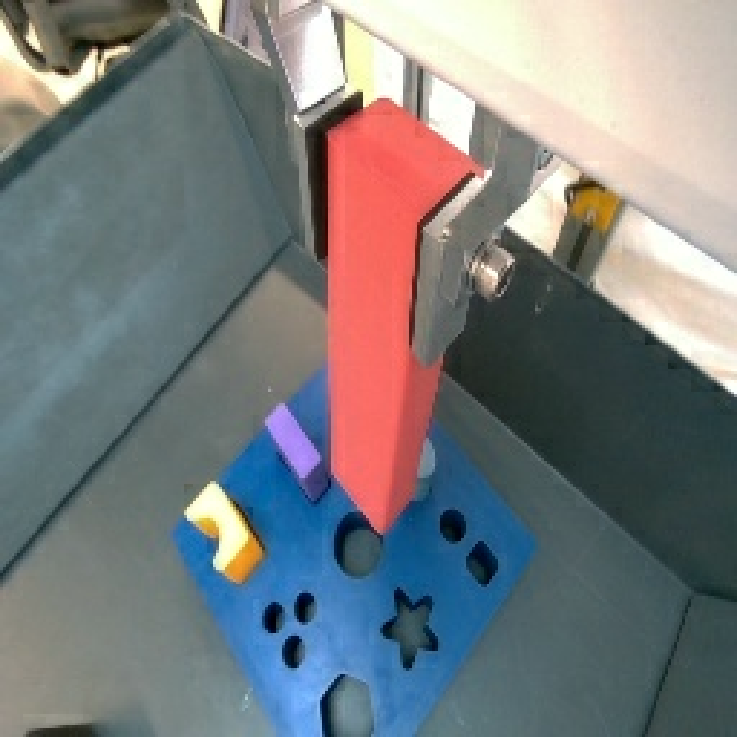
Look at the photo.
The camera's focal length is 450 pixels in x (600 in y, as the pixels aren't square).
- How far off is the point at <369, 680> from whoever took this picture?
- 34.7 cm
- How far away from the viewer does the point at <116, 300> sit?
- 47.8 cm
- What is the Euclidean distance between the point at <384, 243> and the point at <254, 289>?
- 44.8 cm
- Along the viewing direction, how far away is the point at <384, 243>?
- 12.5 cm
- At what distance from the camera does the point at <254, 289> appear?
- 54.9 cm
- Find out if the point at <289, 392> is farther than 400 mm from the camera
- yes
